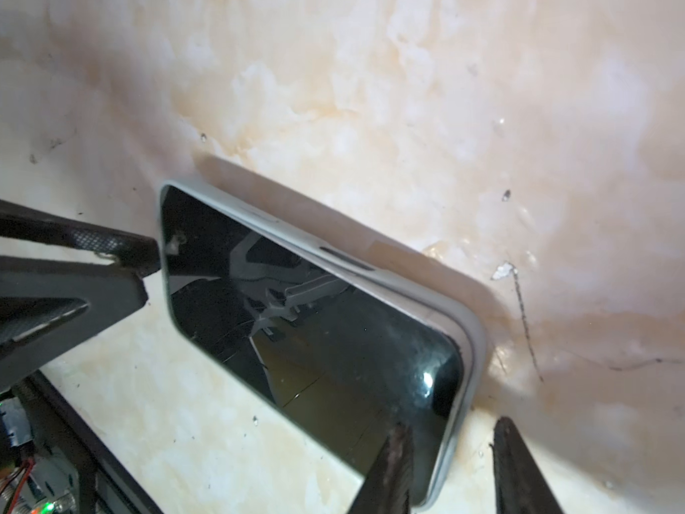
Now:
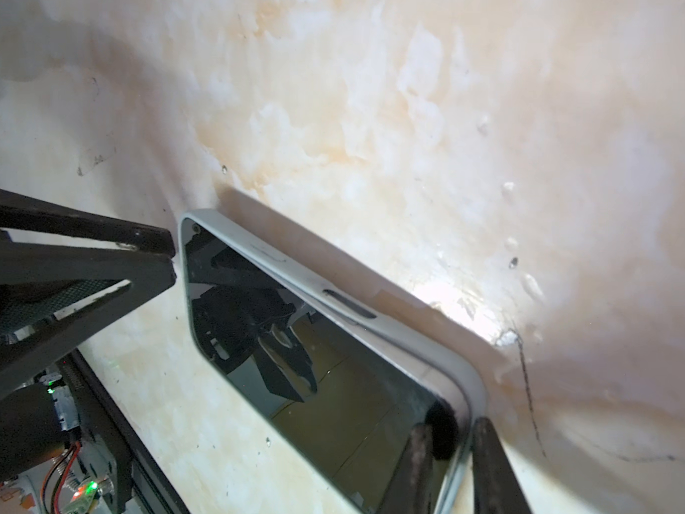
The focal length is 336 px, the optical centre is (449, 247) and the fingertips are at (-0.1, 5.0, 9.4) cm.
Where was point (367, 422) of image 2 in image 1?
[365, 373]
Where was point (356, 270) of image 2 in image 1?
[347, 225]
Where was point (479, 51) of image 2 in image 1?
out of view
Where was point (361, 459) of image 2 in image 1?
[359, 414]
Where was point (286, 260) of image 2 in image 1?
[277, 221]
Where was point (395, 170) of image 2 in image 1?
[386, 118]
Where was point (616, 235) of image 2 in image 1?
[600, 156]
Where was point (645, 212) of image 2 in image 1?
[626, 132]
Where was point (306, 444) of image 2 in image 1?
[299, 409]
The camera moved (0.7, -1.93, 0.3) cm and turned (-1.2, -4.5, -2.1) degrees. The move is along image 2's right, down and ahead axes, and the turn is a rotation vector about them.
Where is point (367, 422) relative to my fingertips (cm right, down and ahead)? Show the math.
Match in image 1: (365, 373)
Lens distortion: small
Without the rotation = (365, 373) rotated by (1.2, 4.5, 2.1) degrees = (389, 360)
Parallax in y = 360 - 422 = -62 px
Pixels from centre = 360 - 247 = 113 px
Depth = (focal length · move down - pixels from centre · move ahead) / parallax = (336 · (-1.93) - 113 · 0.3) / (-62) = (-648.48 - 33.9) / (-62) = -682.38 / (-62) = 11.0 cm
Right of the camera ≈ -2.7 cm
Down from the camera ≈ 5.4 cm
From the fingertips = (right, down, depth) - fingertips = (-2.7, 5.4, 11.0) - (-0.1, 5.0, 9.4) = (-2.6, 0.4, 1.6) cm
Would closing now pinch that exact spot? maybe
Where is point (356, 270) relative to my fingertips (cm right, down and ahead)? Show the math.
Match in image 1: (347, 225)
Lens distortion: small
Without the rotation = (347, 225) rotated by (1.2, 4.5, 2.1) degrees = (376, 215)
Parallax in y = 215 - 270 = -55 px
Pixels from centre = 215 - 247 = -32 px
Depth = (focal length · move down - pixels from centre · move ahead) / parallax = (336 · (-1.93) - (-32) · 0.3) / (-55) = (-648.48 - (-9.6)) / (-55) = -638.88 / (-55) = 11.6 cm
Right of the camera = (x - centre x) · depth / focal length = (356 - 449) · 11.6 / 336 = -3.2 cm
Down from the camera = (y - centre y) · depth / focal length = (270 - 247) · 11.6 / 336 = 0.8 cm
From the fingertips = (right, down, depth) - fingertips = (-3.2, 0.8, 11.6) - (-0.1, 5.0, 9.4) = (-3.1, -4.2, 2.2) cm
Would closing now pinch that exact spot? no
